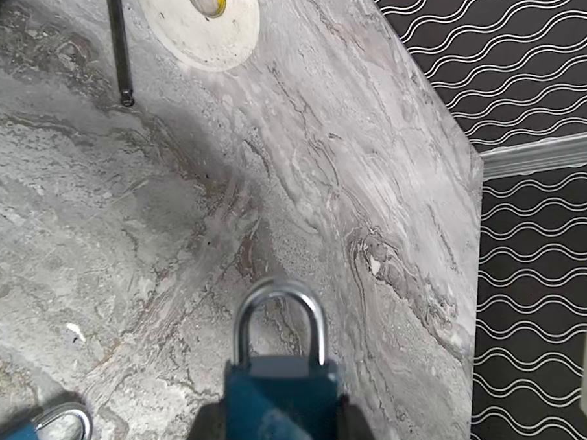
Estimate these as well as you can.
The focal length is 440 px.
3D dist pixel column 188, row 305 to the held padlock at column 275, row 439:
25 centimetres
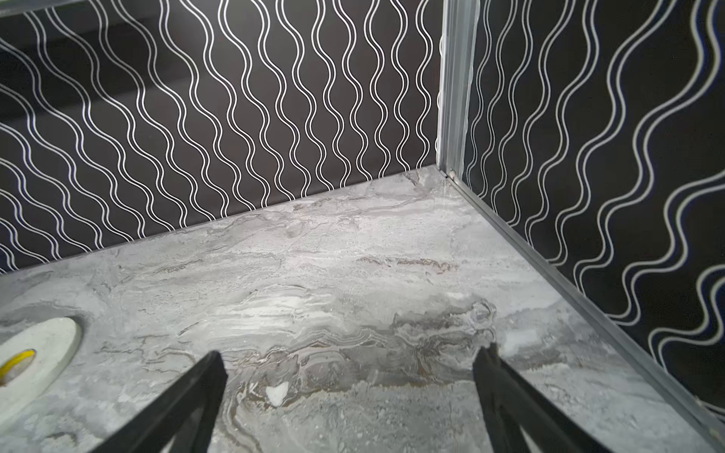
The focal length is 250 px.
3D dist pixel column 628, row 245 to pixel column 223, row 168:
55 centimetres
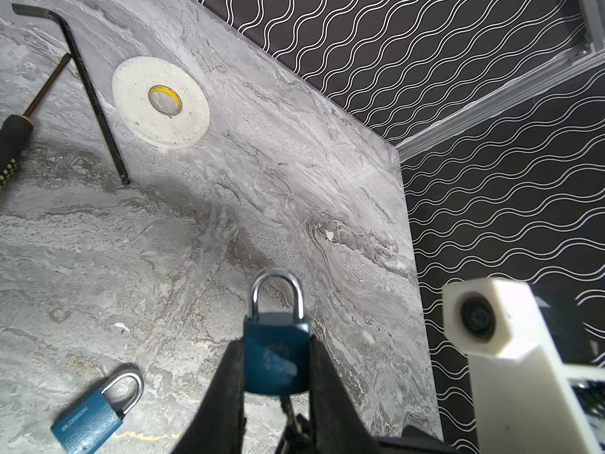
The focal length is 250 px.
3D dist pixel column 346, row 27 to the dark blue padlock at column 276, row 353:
57 centimetres
